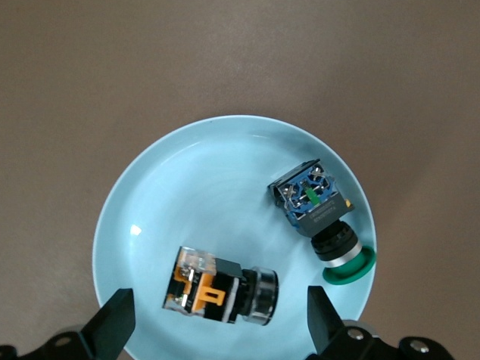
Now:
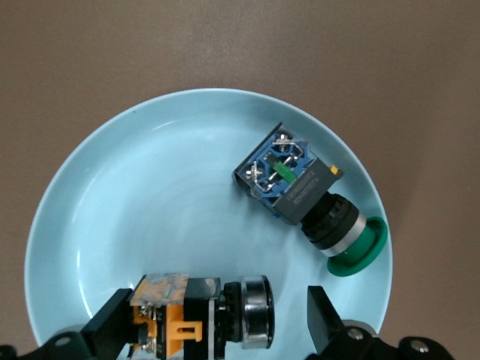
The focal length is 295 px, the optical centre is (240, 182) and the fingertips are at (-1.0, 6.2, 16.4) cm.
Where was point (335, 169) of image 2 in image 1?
[348, 203]
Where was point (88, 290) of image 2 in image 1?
[134, 248]
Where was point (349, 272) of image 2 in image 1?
[339, 282]
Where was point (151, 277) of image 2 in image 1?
[186, 249]
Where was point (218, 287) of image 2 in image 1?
[240, 270]
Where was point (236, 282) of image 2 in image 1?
[252, 270]
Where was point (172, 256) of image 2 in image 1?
[204, 237]
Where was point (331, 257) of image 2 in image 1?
[327, 268]
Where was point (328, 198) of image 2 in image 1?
[338, 224]
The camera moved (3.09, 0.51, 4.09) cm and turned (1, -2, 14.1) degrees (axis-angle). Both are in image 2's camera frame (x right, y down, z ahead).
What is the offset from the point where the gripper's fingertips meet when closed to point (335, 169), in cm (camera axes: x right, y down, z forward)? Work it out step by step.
Same point in image 1: (348, 203)
Lens distortion: small
Corrected for the turn = (348, 203) rotated by (-1, 2, -14.1) degrees = (362, 180)
Disparity in x = 362 - 335 = 27 px
Pixels from centre = 362 - 240 = 122 px
Depth = (focal length * move right - pixels from centre * move ahead) / disparity = (295 * 3.09 - 122 * 4.09) / 27 = (911.55 - 498.98) / 27 = 412.57 / 27 = 15.3 cm
Right of the camera = (x - centre x) * depth / focal length = (335 - 240) * 15.3 / 295 = 4.9 cm
Down from the camera = (y - centre y) * depth / focal length = (169 - 182) * 15.3 / 295 = -0.7 cm
Offset = (right, down, depth) - fingertips = (4.9, -0.7, 15.3) - (-1.0, 6.2, 16.4) = (5.9, -6.9, -1.1) cm
Between the fingers? no
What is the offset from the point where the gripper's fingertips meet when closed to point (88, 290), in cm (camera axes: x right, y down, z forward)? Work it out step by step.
Same point in image 1: (134, 248)
Lens distortion: small
Corrected for the turn = (134, 248) rotated by (-1, 2, -14.1) degrees = (165, 275)
Disparity in x = 165 - 88 = 77 px
Pixels from centre = 165 - 240 = -75 px
Depth = (focal length * move right - pixels from centre * move ahead) / disparity = (295 * 3.09 - (-75) * 4.09) / 77 = (911.55 - (-306.75)) / 77 = 1218.3 / 77 = 15.8 cm
Right of the camera: about -8.3 cm
Down from the camera: about 5.9 cm
Offset = (right, down, depth) - fingertips = (-8.3, 5.9, 15.8) - (-1.0, 6.2, 16.4) = (-7.3, -0.3, -0.6) cm
Between the fingers? no
